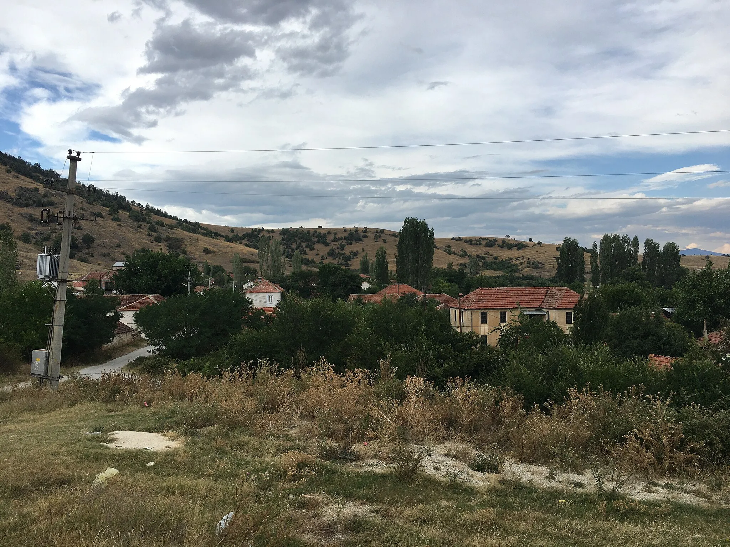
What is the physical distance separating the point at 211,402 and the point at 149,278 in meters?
49.7

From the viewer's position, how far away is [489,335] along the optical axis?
42188mm

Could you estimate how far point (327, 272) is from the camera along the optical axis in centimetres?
7006

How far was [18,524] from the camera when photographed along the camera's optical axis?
4062mm

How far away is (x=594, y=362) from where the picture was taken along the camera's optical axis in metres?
12.0

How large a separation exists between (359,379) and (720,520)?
272 inches

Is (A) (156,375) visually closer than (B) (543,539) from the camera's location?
No

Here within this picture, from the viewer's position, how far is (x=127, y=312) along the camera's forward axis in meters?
45.7

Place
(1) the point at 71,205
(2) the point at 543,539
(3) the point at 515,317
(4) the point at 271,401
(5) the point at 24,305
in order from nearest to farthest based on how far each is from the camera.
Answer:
(2) the point at 543,539 < (4) the point at 271,401 < (1) the point at 71,205 < (5) the point at 24,305 < (3) the point at 515,317

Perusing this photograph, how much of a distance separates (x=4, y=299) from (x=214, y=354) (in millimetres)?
16263

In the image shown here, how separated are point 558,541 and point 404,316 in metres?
13.8

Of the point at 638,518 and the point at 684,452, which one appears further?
the point at 684,452

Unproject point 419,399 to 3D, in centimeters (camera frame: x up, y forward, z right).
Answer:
(-235, 880, 102)

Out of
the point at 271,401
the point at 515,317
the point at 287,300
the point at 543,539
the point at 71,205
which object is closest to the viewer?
the point at 543,539

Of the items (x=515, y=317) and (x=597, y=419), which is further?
(x=515, y=317)

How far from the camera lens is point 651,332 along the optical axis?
28.9 meters

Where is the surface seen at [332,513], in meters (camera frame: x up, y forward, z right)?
(-2.54, 5.00, -0.35)

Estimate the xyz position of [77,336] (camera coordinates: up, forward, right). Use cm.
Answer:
(-412, 3080, -1876)

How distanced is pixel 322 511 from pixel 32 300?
3133 cm

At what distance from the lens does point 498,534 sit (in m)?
4.51

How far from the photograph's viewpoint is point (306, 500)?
208 inches

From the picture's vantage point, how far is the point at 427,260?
56000 millimetres

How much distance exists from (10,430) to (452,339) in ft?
40.6
